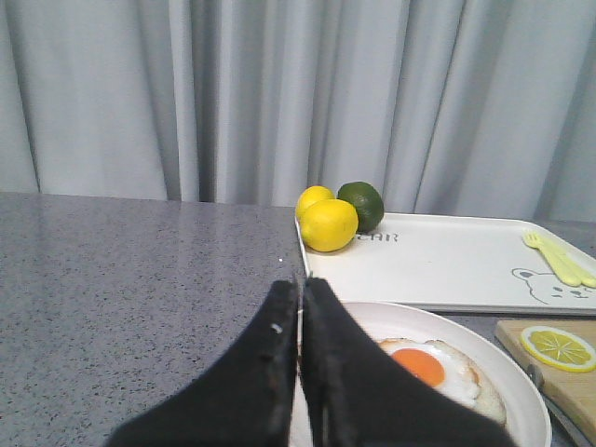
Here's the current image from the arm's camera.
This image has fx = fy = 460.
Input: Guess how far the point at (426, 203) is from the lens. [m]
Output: about 0.769 m
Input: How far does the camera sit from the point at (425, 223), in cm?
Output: about 70.0 cm
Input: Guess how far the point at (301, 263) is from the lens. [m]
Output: about 0.543 m
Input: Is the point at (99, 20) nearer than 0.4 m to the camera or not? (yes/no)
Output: no
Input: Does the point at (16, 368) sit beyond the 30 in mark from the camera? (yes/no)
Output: no
